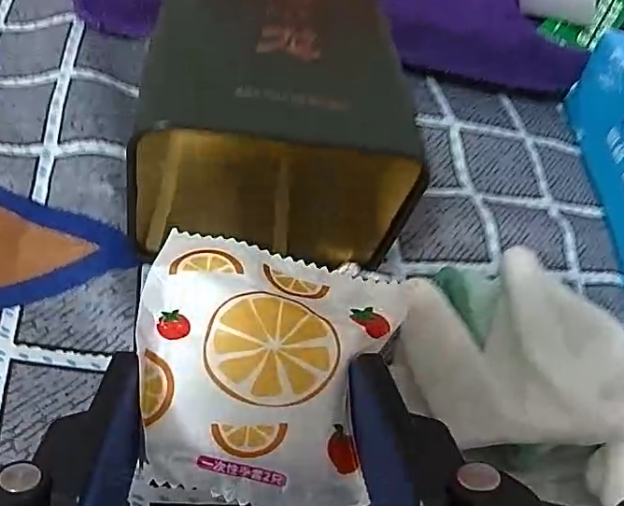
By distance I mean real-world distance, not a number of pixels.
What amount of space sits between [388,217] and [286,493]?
0.278 feet

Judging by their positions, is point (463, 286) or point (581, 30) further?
point (581, 30)

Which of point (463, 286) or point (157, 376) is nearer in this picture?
point (157, 376)

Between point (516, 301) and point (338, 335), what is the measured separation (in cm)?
7.7

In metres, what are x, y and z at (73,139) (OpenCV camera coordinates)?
(-0.087, -0.041, 0.194)

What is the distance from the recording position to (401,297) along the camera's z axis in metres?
0.140

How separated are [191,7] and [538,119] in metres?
0.195

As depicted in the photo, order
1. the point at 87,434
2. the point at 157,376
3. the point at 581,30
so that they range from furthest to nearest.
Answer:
1. the point at 581,30
2. the point at 157,376
3. the point at 87,434

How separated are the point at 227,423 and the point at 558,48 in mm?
248

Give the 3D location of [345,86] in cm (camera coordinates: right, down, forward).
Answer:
(1.0, -4.6, 15.4)

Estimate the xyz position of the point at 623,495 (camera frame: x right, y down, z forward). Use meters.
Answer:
(0.099, 0.076, 0.149)

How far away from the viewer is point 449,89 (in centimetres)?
27.1

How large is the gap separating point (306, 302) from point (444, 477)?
57 millimetres

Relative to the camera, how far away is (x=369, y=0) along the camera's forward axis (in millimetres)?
188

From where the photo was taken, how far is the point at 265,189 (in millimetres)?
153

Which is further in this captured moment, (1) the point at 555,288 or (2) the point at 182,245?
(1) the point at 555,288

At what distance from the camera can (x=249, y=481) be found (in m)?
0.117

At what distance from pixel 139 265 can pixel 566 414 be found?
14.0 cm

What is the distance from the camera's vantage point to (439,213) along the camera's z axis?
223mm

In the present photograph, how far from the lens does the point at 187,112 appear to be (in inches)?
5.31

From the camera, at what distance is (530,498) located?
75mm

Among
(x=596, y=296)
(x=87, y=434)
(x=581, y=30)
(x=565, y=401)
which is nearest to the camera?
(x=87, y=434)

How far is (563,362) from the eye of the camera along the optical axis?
0.166m
